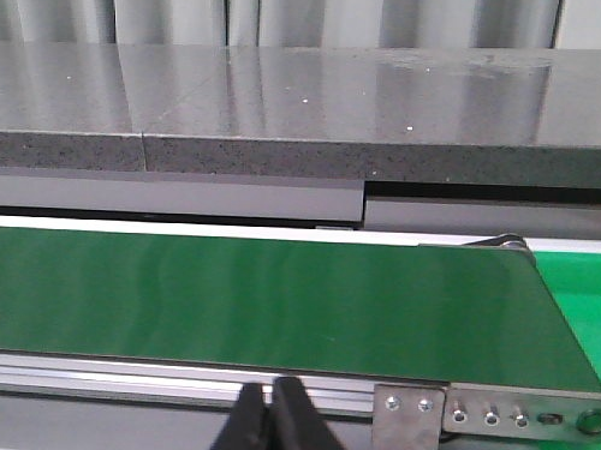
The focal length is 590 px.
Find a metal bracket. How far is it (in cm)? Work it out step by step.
Position in the image: (406, 409)
Edge pixels: (371, 435), (438, 439)
Size in the image = sqrt((438 - 371)^2 + (439 - 435)^2) = 67 px
Real size: about 3.3 cm
Depth = focal length * real size / size in the image = 590 * 3.3 / 67 = 29.1 cm
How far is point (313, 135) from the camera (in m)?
0.586
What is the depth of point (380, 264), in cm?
40.0
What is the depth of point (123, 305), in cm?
35.7
